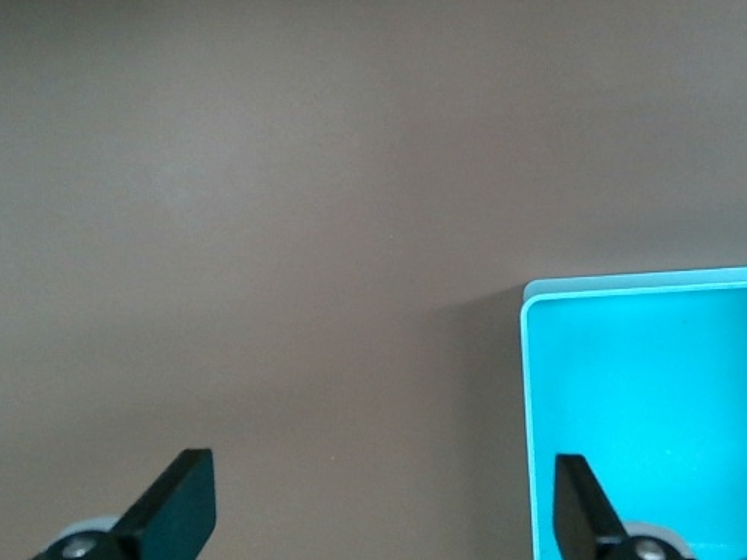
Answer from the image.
In the photo, the turquoise bin at (x=728, y=396) is found to the right of the gripper.
The camera is separated from the turquoise bin at (x=728, y=396) by 46.2 centimeters.
